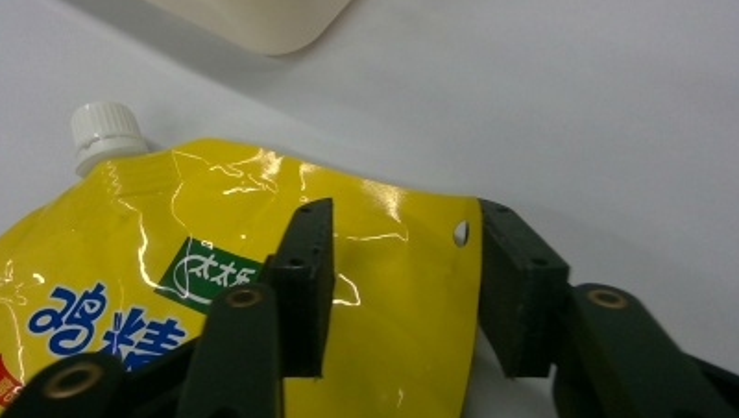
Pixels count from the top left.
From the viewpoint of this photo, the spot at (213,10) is 136 mm away.
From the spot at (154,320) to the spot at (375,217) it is 61 mm.
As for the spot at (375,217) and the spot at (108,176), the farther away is the spot at (108,176).
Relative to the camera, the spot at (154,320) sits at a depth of 99 mm.
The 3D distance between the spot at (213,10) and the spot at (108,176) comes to 66 mm.
